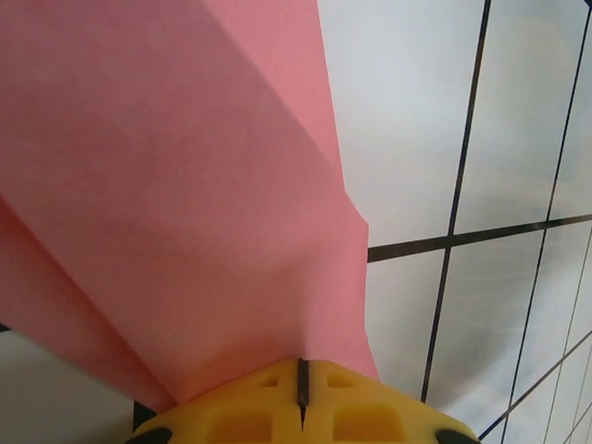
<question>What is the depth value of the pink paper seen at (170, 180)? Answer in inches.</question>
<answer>Approximately 2.5 in</answer>
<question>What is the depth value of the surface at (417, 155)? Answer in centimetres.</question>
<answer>Approximately 11.3 cm</answer>
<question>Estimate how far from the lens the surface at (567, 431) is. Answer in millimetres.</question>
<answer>Approximately 364 mm</answer>
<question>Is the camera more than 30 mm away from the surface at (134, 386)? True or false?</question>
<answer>True</answer>
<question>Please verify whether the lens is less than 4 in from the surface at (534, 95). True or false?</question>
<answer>False</answer>
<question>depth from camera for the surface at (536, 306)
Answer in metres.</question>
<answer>Approximately 0.221 m</answer>
